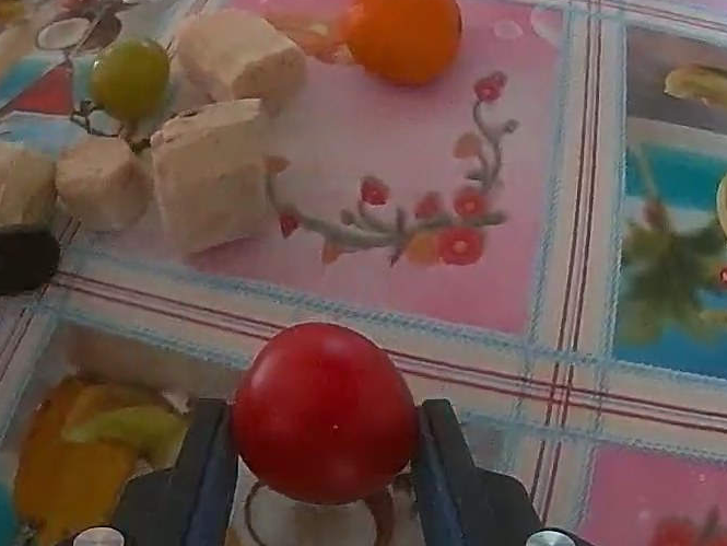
Input: Is it the red tomato located at (324, 419) or the orange fruit located at (403, 24) that's closer to the camera?
Output: red tomato
